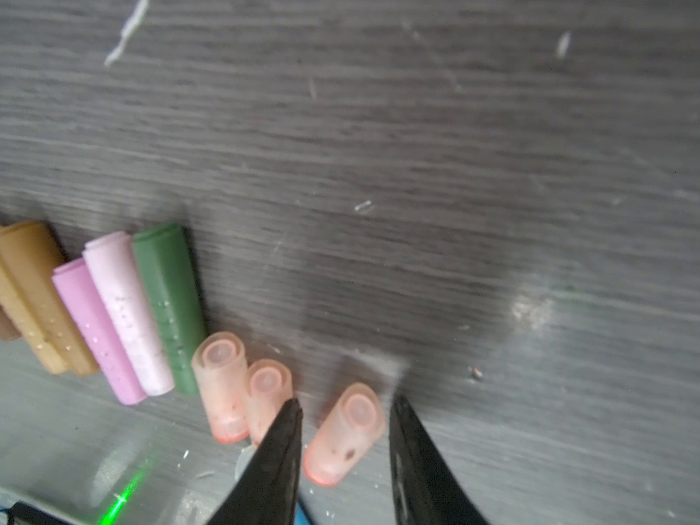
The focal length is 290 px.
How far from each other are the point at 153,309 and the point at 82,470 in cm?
22.4

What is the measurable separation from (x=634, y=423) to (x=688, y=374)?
18mm

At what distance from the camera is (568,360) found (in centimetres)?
7.4

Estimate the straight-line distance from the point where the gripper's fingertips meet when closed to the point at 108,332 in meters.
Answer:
0.083

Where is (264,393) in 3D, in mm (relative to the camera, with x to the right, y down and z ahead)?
(-27, 38, 93)

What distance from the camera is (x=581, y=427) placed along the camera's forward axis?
0.274ft

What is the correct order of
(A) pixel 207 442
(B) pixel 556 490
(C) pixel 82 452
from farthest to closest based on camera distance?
(C) pixel 82 452, (A) pixel 207 442, (B) pixel 556 490

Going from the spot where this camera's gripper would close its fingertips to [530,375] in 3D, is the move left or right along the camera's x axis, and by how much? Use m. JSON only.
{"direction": "right", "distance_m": 0.050}

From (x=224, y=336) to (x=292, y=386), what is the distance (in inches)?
1.09

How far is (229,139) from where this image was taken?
67mm

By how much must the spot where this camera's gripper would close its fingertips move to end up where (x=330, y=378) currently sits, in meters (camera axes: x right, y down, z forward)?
(-0.003, -0.011, 0.003)

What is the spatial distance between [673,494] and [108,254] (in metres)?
0.171

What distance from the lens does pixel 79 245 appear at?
0.097 m

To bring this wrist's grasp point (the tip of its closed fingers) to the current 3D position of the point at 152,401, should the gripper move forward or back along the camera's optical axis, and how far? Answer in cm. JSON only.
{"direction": "forward", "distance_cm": 4.1}

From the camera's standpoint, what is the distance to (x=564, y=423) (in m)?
0.084

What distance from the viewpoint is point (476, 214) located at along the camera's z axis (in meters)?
0.063

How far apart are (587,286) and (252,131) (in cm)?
8.0

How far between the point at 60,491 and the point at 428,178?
1.261 feet

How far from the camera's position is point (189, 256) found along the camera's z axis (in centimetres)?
8.3

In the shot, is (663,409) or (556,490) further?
(556,490)

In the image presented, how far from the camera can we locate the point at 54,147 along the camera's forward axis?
0.080 metres

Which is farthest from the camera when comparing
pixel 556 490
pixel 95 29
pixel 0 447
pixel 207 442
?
pixel 0 447

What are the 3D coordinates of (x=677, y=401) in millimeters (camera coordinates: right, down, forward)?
(78, 31, 73)

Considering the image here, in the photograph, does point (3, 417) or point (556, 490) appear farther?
point (3, 417)

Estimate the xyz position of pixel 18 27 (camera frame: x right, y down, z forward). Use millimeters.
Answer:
(-79, -52, 66)

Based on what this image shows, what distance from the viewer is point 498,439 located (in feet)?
0.307

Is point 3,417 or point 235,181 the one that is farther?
point 3,417
